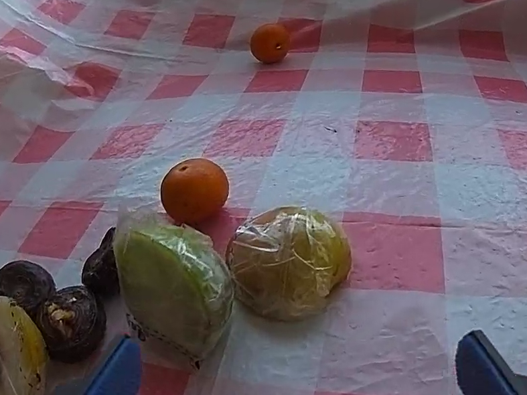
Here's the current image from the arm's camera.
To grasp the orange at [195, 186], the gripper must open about 4 cm.
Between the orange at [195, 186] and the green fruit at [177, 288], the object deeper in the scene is the orange.
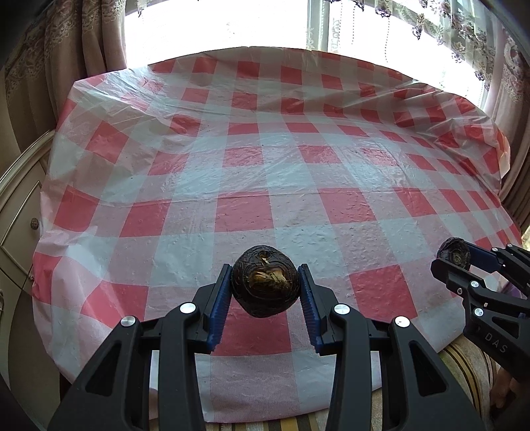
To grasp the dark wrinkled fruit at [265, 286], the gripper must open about 4 cm.
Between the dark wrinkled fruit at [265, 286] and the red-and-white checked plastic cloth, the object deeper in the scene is the red-and-white checked plastic cloth.
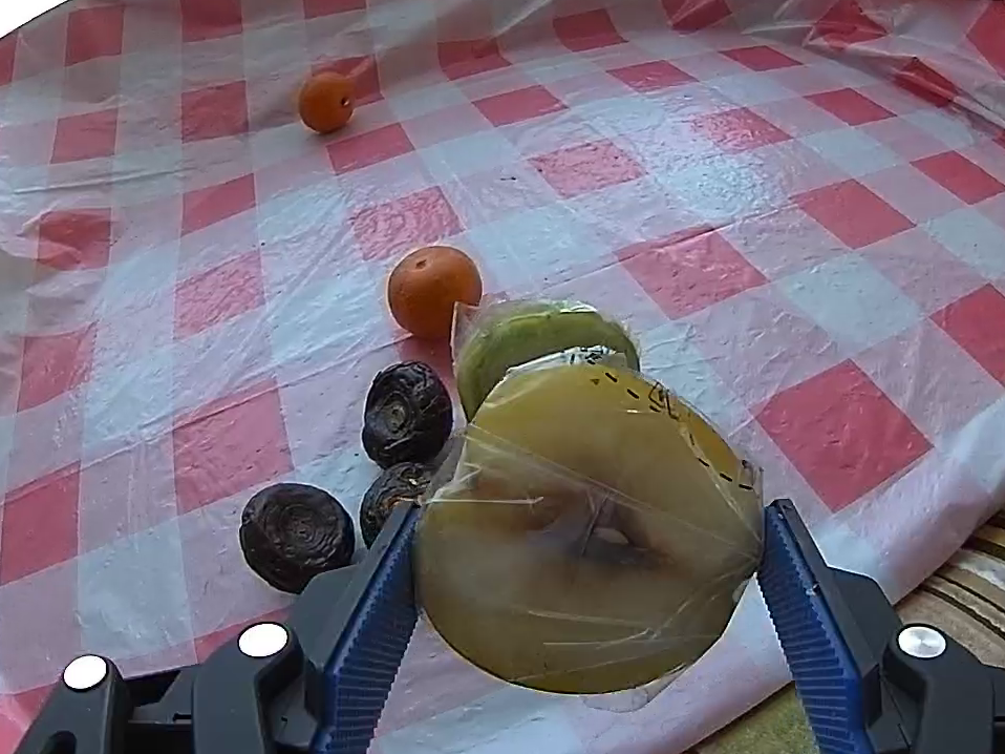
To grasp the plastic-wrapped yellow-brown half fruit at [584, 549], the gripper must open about 6 cm.
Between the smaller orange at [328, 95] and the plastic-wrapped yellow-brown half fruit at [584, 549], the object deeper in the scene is the smaller orange.
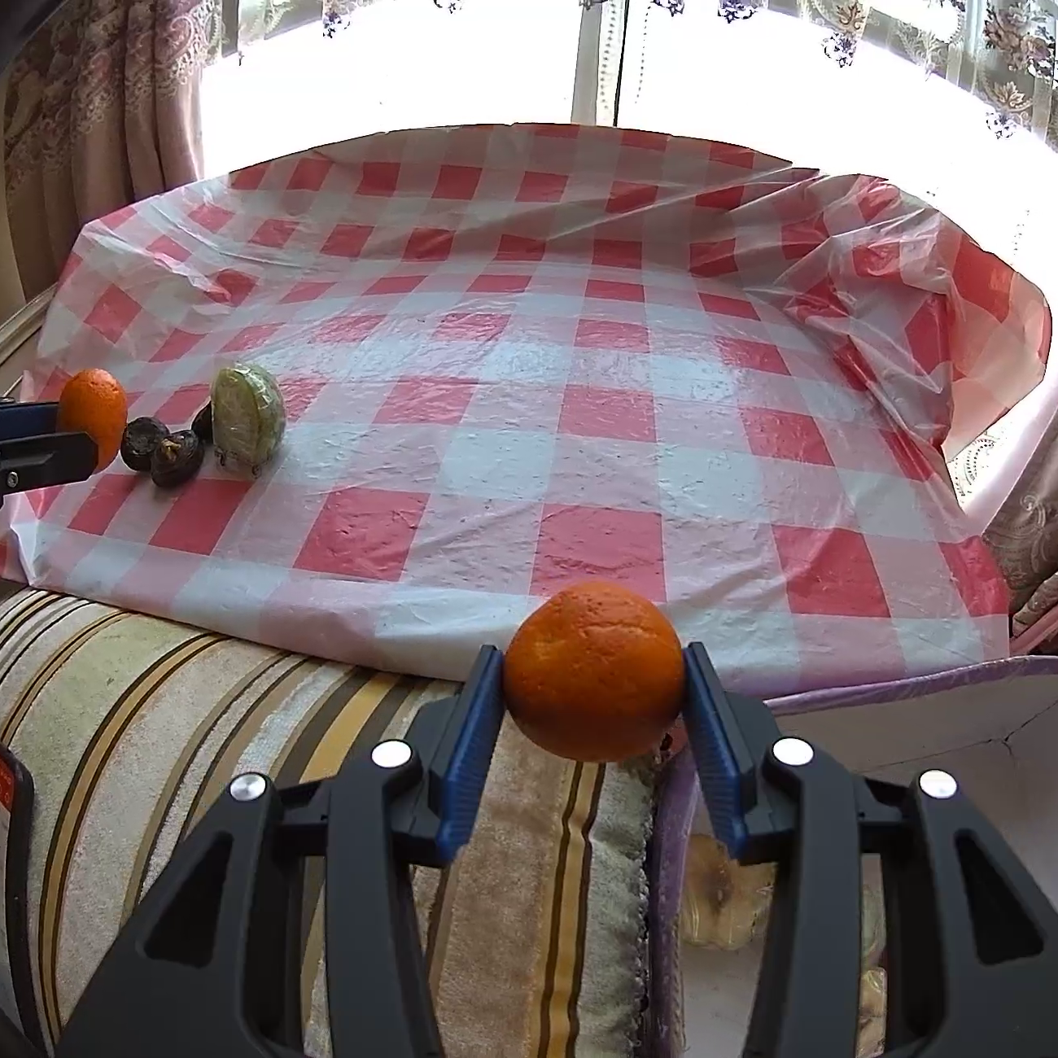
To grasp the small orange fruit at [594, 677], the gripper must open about 4 cm.
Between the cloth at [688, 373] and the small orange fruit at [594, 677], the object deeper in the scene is the cloth.
